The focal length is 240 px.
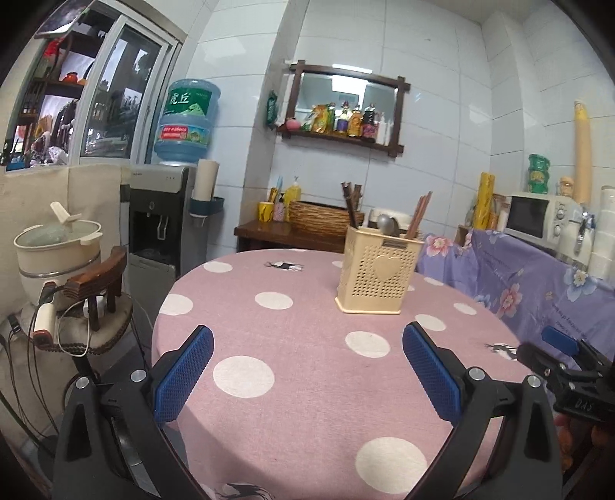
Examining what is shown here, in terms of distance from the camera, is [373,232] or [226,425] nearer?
[226,425]

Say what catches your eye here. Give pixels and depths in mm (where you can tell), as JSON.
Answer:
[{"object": "water jug", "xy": [188, 123]}, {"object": "chopsticks", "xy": [419, 215], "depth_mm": 448}]

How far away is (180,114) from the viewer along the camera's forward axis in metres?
0.739

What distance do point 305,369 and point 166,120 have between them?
104.7 centimetres

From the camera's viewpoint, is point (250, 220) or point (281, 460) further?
point (250, 220)

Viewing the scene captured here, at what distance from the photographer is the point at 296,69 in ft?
3.810

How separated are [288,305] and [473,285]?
102.5 centimetres

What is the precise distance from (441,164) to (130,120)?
1785mm

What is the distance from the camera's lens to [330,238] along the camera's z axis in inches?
41.60

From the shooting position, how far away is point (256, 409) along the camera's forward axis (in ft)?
0.647

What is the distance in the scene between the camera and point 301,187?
1.403 m

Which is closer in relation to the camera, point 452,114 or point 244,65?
point 244,65

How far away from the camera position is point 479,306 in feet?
1.759

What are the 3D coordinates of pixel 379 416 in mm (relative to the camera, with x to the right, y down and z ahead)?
(76, 170, 203)

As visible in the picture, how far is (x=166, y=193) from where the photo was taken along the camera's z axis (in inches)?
31.13

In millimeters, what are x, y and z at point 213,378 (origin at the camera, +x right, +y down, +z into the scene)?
(-106, 134, 223)

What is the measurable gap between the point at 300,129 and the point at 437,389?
4.660 feet

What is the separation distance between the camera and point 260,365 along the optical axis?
0.863 ft
